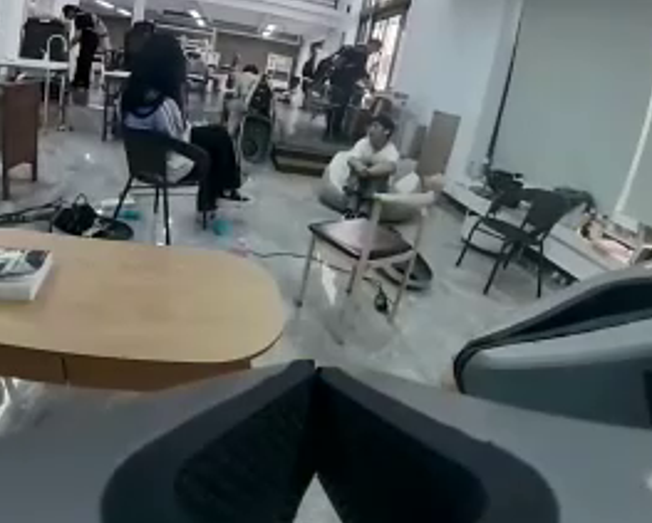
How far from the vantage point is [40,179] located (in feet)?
7.77

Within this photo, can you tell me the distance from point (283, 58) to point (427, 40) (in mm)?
2136

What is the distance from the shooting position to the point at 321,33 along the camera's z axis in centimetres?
486.7

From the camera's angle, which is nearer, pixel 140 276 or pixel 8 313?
pixel 8 313

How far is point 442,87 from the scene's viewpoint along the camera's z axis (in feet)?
14.33

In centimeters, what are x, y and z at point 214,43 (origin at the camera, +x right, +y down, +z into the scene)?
(-165.2, -316.2, 473.6)

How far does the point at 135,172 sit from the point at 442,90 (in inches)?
157.04

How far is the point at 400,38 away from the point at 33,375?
5899 millimetres

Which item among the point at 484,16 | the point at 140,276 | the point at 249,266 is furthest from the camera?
the point at 484,16

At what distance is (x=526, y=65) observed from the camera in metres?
3.25

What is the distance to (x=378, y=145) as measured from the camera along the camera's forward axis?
304.8 centimetres

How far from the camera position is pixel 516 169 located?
3.54 meters

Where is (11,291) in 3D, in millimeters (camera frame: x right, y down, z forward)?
(-718, 100, 719)

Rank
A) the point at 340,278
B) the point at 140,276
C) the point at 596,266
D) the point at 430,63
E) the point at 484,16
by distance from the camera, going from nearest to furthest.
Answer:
the point at 140,276 → the point at 340,278 → the point at 596,266 → the point at 484,16 → the point at 430,63

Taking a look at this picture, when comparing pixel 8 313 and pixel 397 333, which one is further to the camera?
pixel 397 333

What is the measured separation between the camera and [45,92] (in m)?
3.33

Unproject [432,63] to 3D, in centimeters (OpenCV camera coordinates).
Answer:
(149.4, -265.4, 453.4)

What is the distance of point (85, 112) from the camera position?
4069mm

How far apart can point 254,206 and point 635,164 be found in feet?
9.80

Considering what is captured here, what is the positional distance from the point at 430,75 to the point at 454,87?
67.3 cm

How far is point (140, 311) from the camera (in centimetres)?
84.8

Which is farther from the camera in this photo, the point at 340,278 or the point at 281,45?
the point at 281,45

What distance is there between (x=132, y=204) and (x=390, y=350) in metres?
1.92
